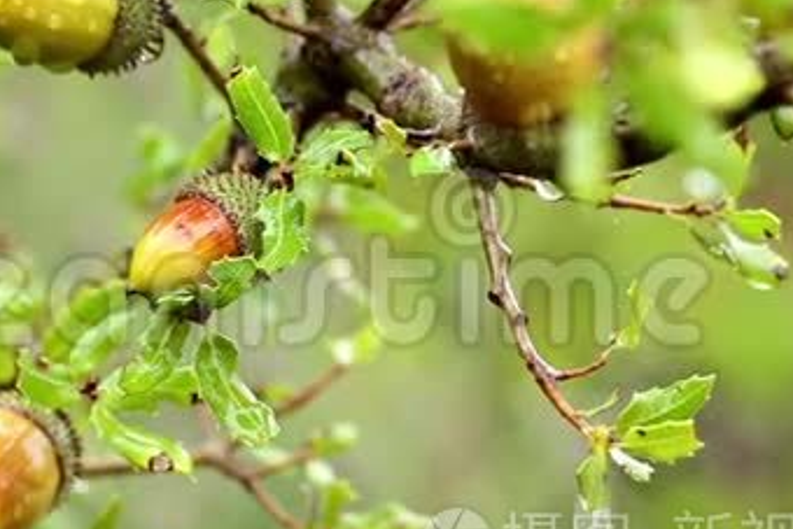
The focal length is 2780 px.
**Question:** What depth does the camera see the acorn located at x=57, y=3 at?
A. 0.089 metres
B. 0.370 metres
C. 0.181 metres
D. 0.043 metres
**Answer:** B

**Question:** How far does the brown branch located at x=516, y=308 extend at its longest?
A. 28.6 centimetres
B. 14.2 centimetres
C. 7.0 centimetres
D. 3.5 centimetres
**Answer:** D

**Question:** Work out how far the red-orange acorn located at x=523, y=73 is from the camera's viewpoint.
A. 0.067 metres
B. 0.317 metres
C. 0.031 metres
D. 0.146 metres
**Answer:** B

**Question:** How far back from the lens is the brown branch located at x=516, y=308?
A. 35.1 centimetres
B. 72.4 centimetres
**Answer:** A

